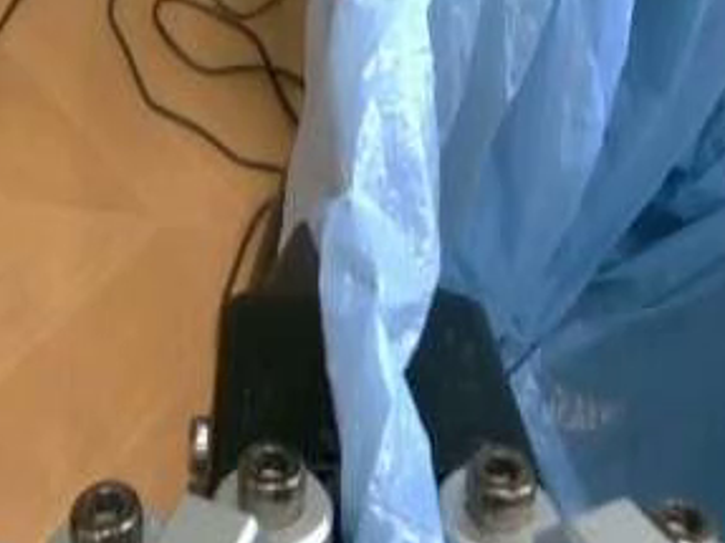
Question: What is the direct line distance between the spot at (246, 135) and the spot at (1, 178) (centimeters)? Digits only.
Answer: 32.6

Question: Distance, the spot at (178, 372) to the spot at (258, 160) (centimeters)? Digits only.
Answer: 27.8

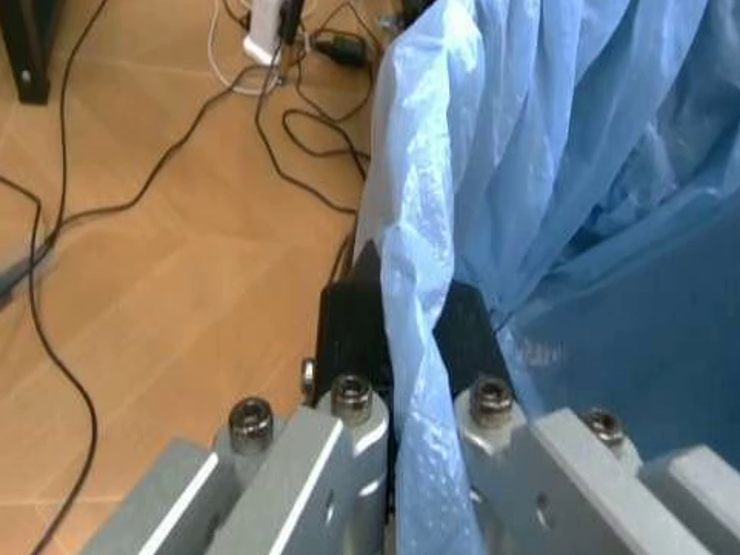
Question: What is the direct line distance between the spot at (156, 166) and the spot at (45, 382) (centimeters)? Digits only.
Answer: 39.9

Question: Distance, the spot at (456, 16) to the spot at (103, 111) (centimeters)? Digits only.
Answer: 114.6

